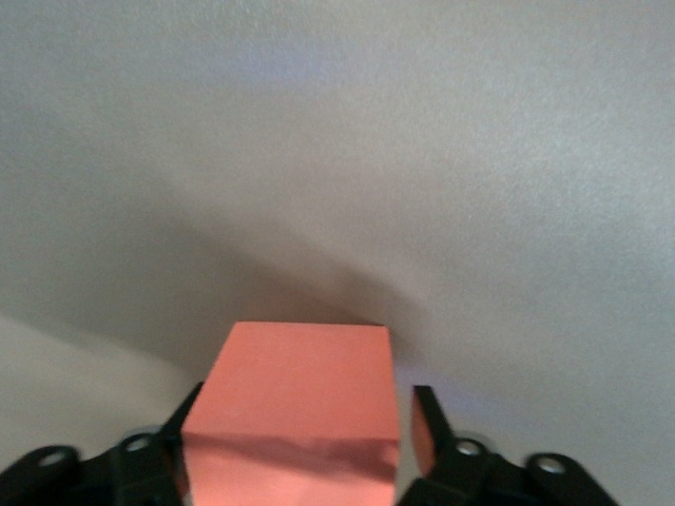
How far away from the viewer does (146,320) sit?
16.7cm

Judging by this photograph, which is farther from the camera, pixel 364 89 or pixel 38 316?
pixel 38 316

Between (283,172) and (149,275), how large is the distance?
68 millimetres

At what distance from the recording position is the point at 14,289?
0.164m

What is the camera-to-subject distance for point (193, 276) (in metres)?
0.158

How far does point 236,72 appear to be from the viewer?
0.425 ft

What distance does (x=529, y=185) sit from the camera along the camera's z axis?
0.139 metres

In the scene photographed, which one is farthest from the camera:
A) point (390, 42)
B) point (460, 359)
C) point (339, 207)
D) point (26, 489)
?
point (460, 359)

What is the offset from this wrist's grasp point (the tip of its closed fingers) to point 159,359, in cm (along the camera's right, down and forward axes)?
(-6.7, -1.8, 1.0)

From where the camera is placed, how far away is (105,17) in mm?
125

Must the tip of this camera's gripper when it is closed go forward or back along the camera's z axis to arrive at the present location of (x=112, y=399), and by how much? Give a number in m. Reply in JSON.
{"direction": "forward", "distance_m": 0.020}

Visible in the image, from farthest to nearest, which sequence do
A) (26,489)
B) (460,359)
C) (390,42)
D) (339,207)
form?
(460,359) → (339,207) → (390,42) → (26,489)

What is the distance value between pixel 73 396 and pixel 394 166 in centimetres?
17.5

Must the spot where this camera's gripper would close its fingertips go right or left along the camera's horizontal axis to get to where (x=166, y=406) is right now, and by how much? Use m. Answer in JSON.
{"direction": "left", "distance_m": 0.069}

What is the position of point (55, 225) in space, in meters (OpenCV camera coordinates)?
(-0.107, -0.012, 0.153)

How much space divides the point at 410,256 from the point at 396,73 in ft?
0.206

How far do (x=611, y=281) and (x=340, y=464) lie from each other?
119 mm

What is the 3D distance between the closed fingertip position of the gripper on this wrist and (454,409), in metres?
0.061

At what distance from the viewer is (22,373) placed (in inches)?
7.10

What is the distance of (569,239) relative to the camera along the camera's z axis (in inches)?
5.74

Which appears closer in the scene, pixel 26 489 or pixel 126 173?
pixel 26 489

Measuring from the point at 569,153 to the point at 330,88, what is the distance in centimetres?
8.1

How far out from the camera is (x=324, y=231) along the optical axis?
14.9 cm

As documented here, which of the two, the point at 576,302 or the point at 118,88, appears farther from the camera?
the point at 576,302

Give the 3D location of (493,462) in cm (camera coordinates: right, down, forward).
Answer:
(4.0, 5.4, 10.7)

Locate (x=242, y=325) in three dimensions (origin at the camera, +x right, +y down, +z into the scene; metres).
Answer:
(-0.038, 0.026, 0.159)
